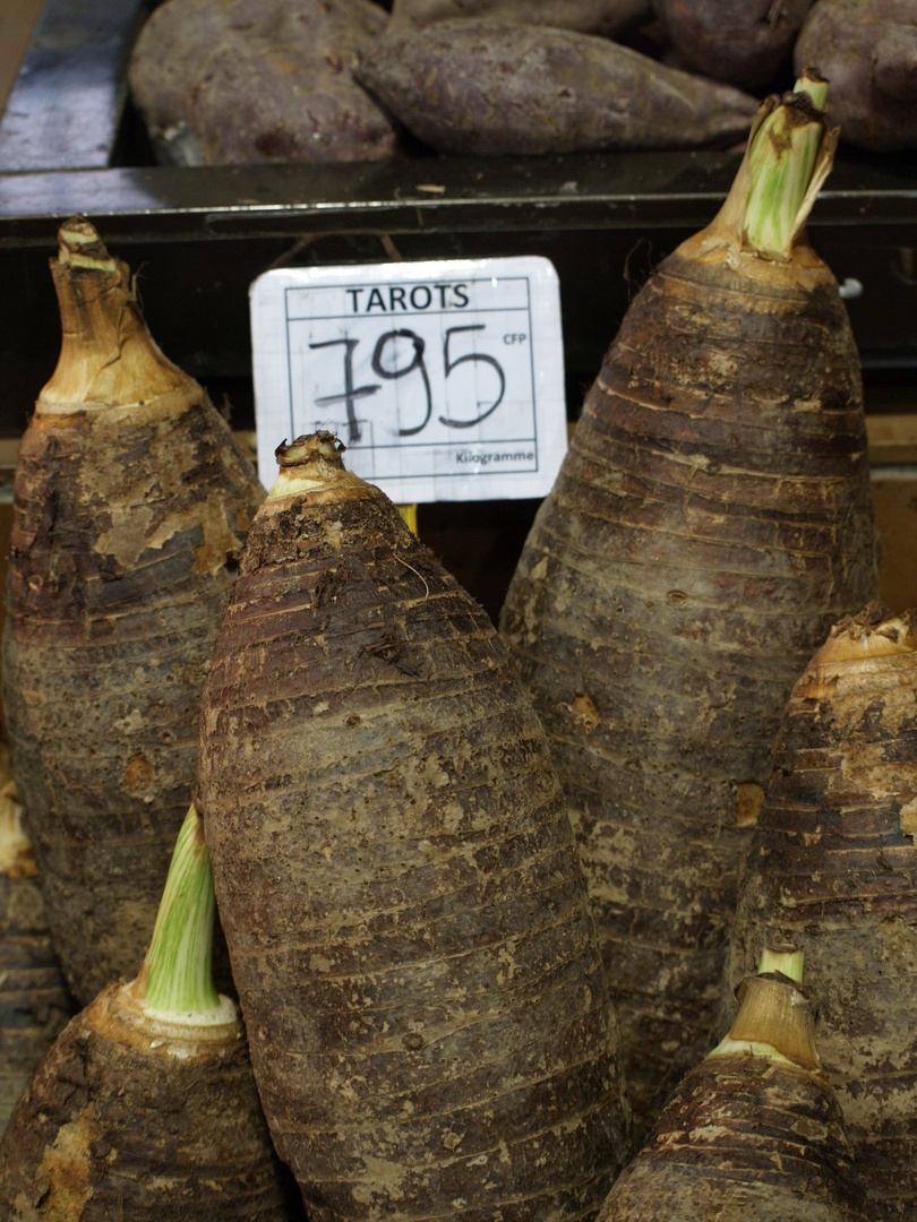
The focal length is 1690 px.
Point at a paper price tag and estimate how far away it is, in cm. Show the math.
Location: (417, 372)
Endpoints: (254, 344), (564, 399)
Size in pixels = sqrt((564 - 254)^2 + (399 - 344)^2) = 315 px
Physical size: about 10.7 cm
Distance = focal length * physical size / size in pixels = 1690 * 10.7 / 315 = 57.4 cm
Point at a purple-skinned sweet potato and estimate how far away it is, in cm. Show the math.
Location: (543, 92)
Endpoints: (356, 70), (752, 113)
Size in pixels = sqrt((752 - 356)^2 + (113 - 70)^2) = 398 px
Physical size: about 15.5 cm
Distance = focal length * physical size / size in pixels = 1690 * 15.5 / 398 = 65.8 cm
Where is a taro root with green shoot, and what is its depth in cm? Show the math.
Location: (699, 581)
Endpoints: (640, 1124), (800, 82)
Size in pixels = sqrt((800 - 640)^2 + (1124 - 82)^2) = 1054 px
Physical size: about 30.9 cm
Distance = focal length * physical size / size in pixels = 1690 * 30.9 / 1054 = 49.5 cm
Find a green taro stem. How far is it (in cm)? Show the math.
Location: (185, 931)
Endpoints: (178, 1012), (193, 802)
Size in pixels = sqrt((193 - 178)^2 + (1012 - 802)^2) = 211 px
Physical size: about 5.8 cm
Distance = focal length * physical size / size in pixels = 1690 * 5.8 / 211 = 46.5 cm
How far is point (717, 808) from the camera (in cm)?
49.3
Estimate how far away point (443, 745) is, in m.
0.434
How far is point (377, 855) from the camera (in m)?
0.427
